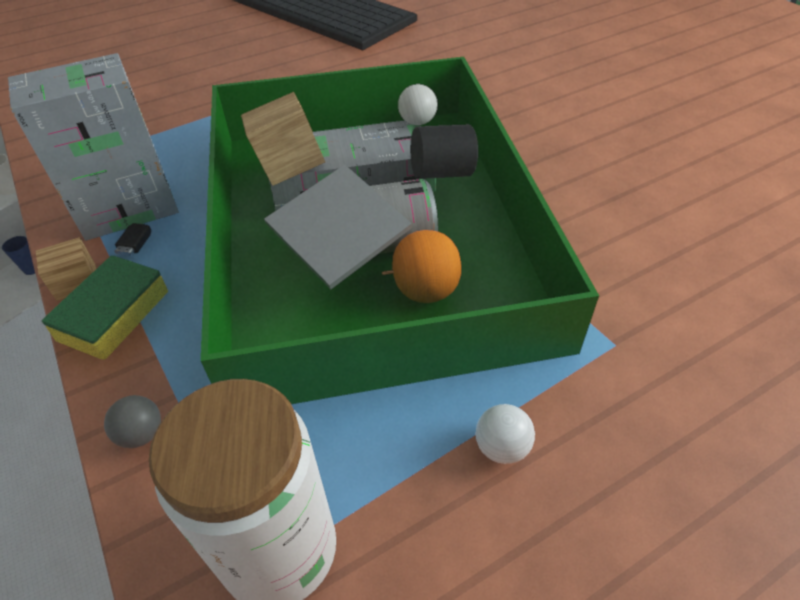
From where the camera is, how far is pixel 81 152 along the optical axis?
21.96 inches

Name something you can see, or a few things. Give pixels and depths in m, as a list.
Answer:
- box [93,144]: 0.558 m
- tile [338,225]: 0.523 m

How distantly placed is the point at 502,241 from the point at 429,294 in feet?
0.427

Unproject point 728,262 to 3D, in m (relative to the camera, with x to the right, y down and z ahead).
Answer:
(0.321, -0.037, 0.578)

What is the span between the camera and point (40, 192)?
2.230 ft

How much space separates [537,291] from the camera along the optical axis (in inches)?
21.83

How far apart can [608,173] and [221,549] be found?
22.51 inches

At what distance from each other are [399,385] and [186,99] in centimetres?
55.4

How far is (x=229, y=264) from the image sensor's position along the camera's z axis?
1.893 ft

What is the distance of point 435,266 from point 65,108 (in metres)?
0.357

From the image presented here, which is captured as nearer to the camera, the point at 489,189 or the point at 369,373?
the point at 369,373

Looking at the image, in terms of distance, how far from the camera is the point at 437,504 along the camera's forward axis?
1.391ft

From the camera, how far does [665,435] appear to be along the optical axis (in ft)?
1.496

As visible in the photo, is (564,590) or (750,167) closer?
(564,590)

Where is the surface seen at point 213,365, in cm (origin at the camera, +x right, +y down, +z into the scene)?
(-13.5, 4.7, 42.7)

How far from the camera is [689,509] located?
0.417 m

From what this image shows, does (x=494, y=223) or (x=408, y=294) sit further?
(x=494, y=223)

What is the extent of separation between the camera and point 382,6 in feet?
3.150
